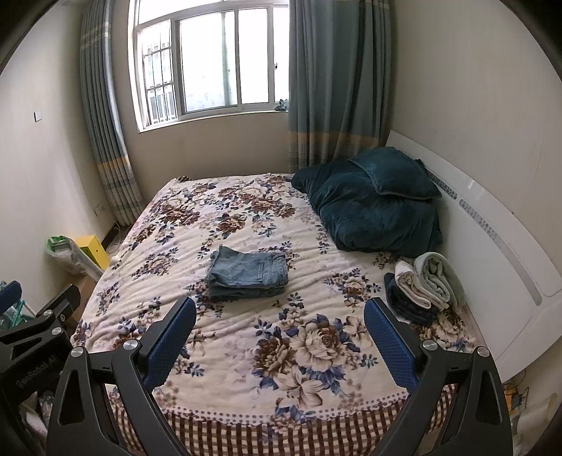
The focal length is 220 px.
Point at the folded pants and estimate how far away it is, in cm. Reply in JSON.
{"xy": [248, 274], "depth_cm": 84.1}
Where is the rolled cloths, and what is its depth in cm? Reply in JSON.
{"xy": [422, 288], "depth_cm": 72.1}
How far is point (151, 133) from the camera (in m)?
1.635
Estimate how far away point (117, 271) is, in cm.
94.8
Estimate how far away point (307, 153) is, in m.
1.708
